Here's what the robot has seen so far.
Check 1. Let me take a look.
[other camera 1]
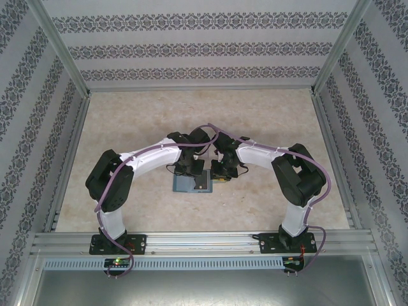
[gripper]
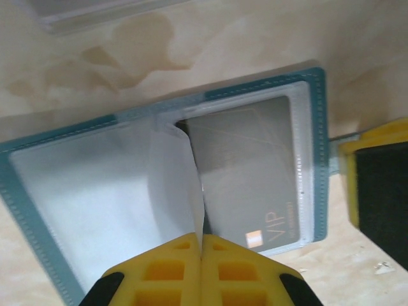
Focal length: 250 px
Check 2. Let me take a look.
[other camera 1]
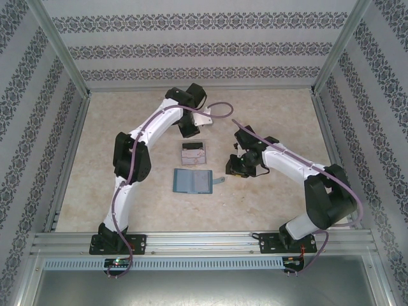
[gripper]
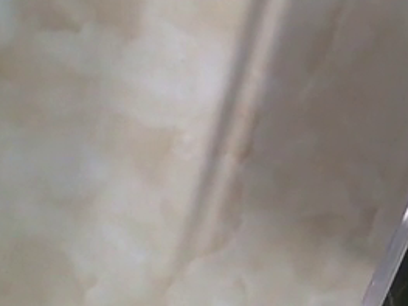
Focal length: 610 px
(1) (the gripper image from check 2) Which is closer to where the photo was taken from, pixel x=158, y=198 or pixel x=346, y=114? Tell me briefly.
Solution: Pixel x=346, y=114 is closest.
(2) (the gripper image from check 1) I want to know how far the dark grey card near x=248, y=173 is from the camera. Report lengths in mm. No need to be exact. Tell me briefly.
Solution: Roughly 130 millimetres from the viewpoint.
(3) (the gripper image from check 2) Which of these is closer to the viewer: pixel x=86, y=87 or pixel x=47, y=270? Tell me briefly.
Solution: Pixel x=86, y=87 is closer to the camera.
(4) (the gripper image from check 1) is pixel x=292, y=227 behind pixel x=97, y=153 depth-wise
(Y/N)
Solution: Y.
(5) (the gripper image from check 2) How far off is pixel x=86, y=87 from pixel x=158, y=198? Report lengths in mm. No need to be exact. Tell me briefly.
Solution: About 42 millimetres.
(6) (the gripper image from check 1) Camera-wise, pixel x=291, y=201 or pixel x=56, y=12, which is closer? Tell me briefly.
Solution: Pixel x=56, y=12 is closer.
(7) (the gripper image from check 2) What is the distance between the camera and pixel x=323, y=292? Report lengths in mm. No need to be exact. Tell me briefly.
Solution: 203 millimetres or so.
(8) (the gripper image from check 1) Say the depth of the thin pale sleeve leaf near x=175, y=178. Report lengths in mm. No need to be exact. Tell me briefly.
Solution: Looks like 129 millimetres.
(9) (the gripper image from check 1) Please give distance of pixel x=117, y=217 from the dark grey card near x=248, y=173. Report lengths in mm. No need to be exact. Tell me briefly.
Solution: They're about 74 millimetres apart.
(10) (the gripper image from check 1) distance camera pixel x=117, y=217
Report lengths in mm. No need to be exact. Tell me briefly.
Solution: It's about 135 millimetres away.
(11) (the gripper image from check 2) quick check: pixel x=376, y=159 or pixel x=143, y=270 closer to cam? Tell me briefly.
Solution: Pixel x=376, y=159, by the look of it.
